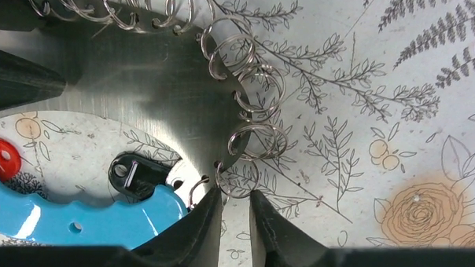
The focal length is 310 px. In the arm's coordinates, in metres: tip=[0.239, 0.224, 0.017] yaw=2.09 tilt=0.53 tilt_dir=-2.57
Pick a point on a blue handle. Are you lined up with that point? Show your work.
Blue handle: pixel (17, 215)
Spot straight below the gripper: (236, 185)
Offset right in the image ≈ -0.114 m
Offset up in the image ≈ -0.013 m
Image right, in the arm's axes = (cos(yaw), sin(yaw)) = (cos(2.09), sin(2.09)) = (-0.496, 0.868)
Image up, in the arm's axes = (-sin(yaw), cos(yaw)) = (-0.868, -0.496)
Move = offset right * image right + offset up * image up = -0.114 * (-0.496, 0.868) + (-0.013) * (-0.868, -0.496) = (0.068, -0.093) m
New position = tip + move = (0.239, 0.224) + (0.068, -0.093) = (0.307, 0.131) m
Length of the move = sqrt(0.068^2 + (-0.093)^2) = 0.115 m
Lined up (within 0.02 m)? 0.115 >= 0.02, so no
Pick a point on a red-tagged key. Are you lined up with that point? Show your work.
Red-tagged key: pixel (0, 155)
Spot straight below the gripper: (236, 185)
Offset right in the image ≈ -0.121 m
Offset up in the image ≈ 0.017 m
Image right, in the arm's axes = (cos(yaw), sin(yaw)) = (cos(2.09), sin(2.09)) = (-0.496, 0.868)
Image up, in the arm's axes = (-sin(yaw), cos(yaw)) = (-0.868, -0.496)
Move = offset right * image right + offset up * image up = -0.121 * (-0.496, 0.868) + 0.017 * (-0.868, -0.496) = (0.045, -0.113) m
New position = tip + move = (0.239, 0.224) + (0.045, -0.113) = (0.284, 0.111) m
Length of the move = sqrt(0.045^2 + (-0.113)^2) = 0.122 m
Lined up (within 0.02 m)? 0.122 >= 0.02, so no
